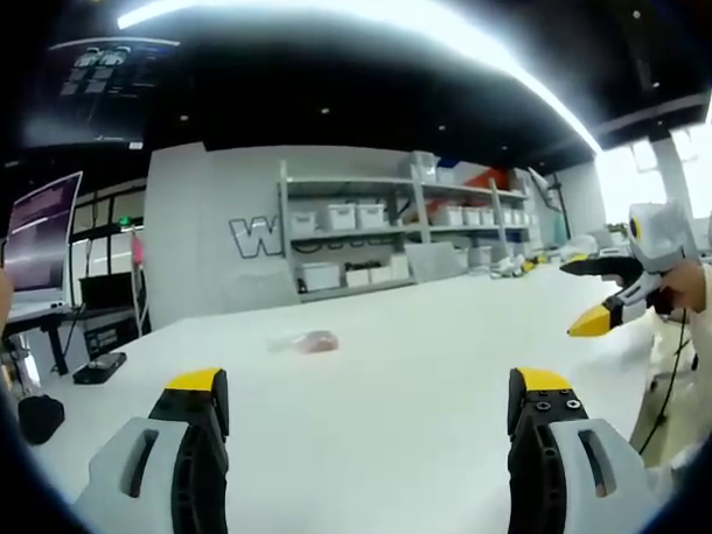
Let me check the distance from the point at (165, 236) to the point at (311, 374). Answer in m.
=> 3.01
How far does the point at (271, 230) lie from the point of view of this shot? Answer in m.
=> 2.72
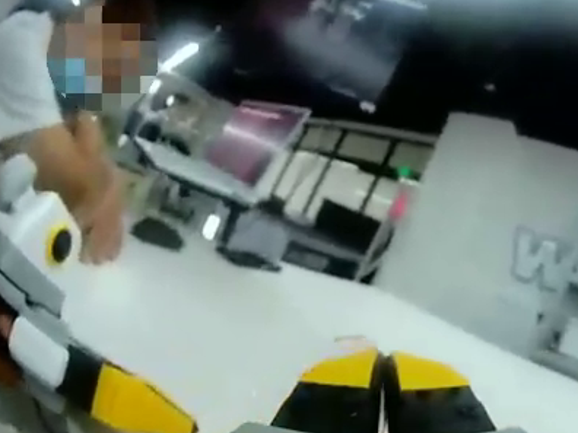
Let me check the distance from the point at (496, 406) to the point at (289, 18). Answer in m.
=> 1.06
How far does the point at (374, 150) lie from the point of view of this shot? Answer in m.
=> 4.15
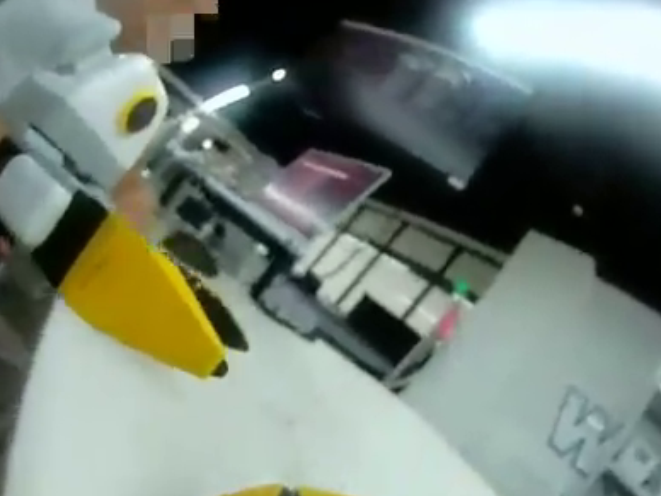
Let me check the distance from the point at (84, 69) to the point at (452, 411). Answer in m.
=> 3.07
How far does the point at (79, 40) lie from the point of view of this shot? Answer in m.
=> 0.12
